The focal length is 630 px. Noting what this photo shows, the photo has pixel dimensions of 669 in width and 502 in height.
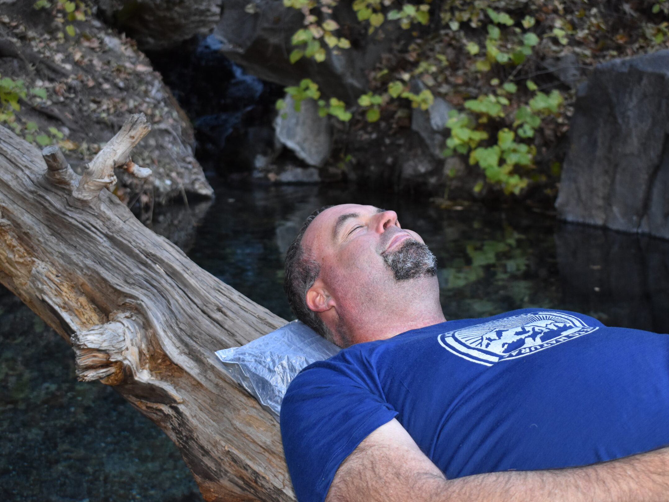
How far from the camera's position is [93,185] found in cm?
239

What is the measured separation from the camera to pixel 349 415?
129 cm

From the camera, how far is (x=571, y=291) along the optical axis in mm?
4743

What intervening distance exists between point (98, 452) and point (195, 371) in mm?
1150

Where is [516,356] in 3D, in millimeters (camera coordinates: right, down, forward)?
(409, 237, 1395)

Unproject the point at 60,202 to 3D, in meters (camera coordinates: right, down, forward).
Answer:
(-1.04, -0.18, 2.42)

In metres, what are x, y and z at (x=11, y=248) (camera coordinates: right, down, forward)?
(-1.22, -0.01, 2.43)

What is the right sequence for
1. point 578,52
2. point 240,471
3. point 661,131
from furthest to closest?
point 578,52, point 661,131, point 240,471

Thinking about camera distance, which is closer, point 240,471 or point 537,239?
point 240,471

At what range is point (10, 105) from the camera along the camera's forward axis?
18.7ft

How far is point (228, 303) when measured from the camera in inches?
91.0

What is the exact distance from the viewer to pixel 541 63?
7721mm

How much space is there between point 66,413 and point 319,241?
1.87 metres

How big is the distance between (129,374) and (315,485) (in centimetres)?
85

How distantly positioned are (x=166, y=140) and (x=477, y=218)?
3.88 meters

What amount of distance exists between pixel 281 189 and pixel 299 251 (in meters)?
7.66

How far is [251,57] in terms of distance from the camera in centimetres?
993

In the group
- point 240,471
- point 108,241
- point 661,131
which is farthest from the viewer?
point 661,131

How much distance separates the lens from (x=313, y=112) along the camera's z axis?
10.1 meters

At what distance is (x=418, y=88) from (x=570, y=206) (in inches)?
105

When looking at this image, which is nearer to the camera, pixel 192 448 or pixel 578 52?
pixel 192 448

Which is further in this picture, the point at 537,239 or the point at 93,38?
the point at 93,38

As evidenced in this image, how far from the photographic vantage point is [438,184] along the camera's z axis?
8537 mm
